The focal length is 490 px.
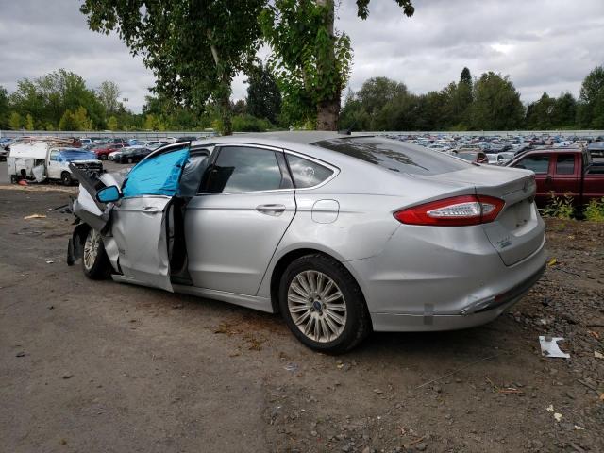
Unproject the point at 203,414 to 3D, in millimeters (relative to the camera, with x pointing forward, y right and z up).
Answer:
(2871, -573, -1094)

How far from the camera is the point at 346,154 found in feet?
12.0

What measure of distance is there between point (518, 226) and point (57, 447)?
3.13 metres

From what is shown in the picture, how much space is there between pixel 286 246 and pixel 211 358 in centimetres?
98

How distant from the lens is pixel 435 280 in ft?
9.87

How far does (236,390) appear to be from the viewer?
3.14m

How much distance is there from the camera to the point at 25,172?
72.5 ft

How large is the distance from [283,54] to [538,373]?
782cm

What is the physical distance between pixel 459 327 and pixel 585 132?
80.1m

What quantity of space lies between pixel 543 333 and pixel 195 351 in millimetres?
2678

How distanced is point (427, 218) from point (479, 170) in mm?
1139

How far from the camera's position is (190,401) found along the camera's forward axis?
3020 mm

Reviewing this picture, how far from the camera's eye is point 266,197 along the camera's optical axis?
3803 mm

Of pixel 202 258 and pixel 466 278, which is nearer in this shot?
pixel 466 278

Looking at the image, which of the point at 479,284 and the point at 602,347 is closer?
the point at 479,284

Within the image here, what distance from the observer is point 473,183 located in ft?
10.5

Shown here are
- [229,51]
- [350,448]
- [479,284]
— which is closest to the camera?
[350,448]

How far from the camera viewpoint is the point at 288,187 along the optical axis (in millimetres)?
3730

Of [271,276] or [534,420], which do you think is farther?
[271,276]

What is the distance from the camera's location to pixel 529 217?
3662 millimetres

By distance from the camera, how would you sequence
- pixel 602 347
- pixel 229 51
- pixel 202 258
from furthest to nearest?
pixel 229 51
pixel 202 258
pixel 602 347

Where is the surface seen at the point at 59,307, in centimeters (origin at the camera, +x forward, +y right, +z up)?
(479, -235, -78)

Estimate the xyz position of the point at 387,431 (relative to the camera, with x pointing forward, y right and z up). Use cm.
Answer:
(266, 46, -111)
